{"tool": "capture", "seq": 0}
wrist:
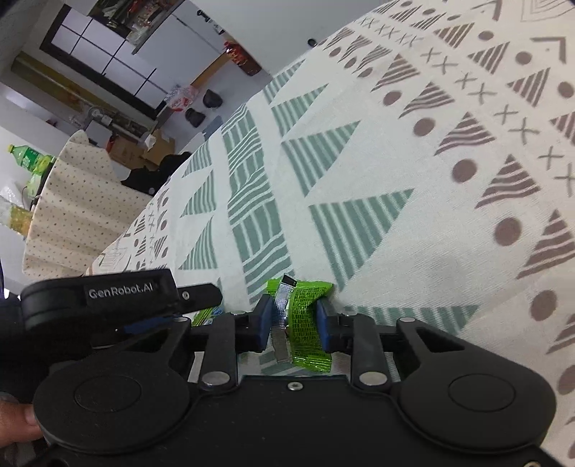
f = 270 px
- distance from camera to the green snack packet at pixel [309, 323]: 0.125m.
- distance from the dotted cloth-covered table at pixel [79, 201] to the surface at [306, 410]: 0.861m.
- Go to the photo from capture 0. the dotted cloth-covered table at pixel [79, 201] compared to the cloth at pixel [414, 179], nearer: The cloth.
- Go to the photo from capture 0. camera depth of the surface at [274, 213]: 0.228m.
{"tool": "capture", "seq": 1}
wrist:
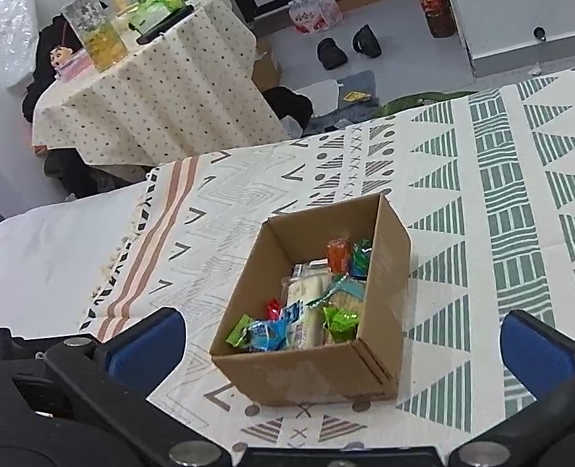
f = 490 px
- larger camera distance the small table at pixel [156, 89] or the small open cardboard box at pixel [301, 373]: The small table.
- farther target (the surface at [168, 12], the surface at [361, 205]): The surface at [168, 12].
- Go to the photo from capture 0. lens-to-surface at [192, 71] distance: 1.981m.
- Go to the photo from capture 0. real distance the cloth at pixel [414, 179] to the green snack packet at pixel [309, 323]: 0.110m.
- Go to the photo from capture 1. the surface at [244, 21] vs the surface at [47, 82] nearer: The surface at [47, 82].
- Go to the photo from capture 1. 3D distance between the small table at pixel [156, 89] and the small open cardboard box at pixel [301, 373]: 0.791m.
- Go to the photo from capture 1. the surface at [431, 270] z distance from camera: 0.527m.
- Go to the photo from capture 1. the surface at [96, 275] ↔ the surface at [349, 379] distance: 0.617m.
